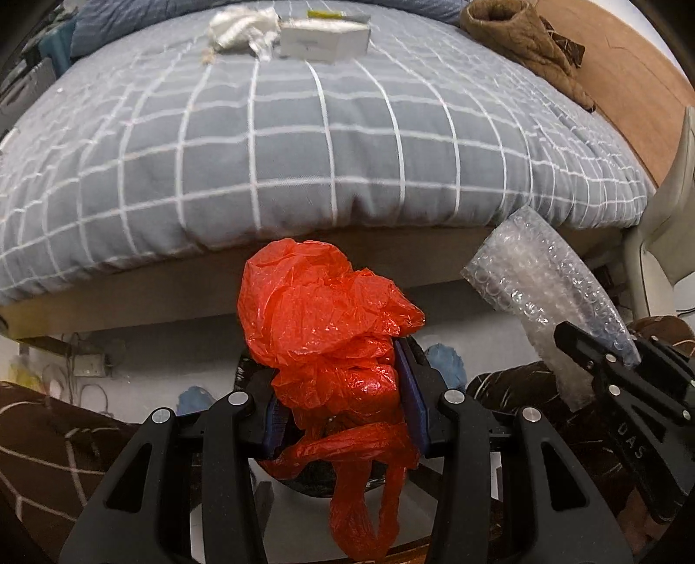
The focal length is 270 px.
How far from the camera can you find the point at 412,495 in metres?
0.494

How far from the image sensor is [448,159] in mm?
169

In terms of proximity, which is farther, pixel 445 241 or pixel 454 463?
pixel 445 241

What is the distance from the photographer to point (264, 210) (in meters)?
0.151

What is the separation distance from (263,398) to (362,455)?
0.039 m

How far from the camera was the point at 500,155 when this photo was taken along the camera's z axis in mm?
176

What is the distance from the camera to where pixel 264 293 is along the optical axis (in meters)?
0.086

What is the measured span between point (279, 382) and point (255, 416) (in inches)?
0.54

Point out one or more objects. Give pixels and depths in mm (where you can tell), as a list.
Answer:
- bright orange-red plastic bag (321, 329): 82 mm
- white box (323, 39)

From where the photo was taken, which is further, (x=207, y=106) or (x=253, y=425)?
(x=207, y=106)

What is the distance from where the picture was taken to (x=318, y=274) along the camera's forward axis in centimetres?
9.4

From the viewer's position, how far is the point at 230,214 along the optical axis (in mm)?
147

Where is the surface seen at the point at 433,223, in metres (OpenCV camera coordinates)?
(0.071, -0.050, 0.201)

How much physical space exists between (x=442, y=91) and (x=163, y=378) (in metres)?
0.738

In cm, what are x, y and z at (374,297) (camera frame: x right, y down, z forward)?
(1.1, 0.4, 9.6)

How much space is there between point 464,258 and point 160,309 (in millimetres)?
414

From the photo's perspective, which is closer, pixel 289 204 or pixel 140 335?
pixel 289 204

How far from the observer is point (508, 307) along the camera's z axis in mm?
152
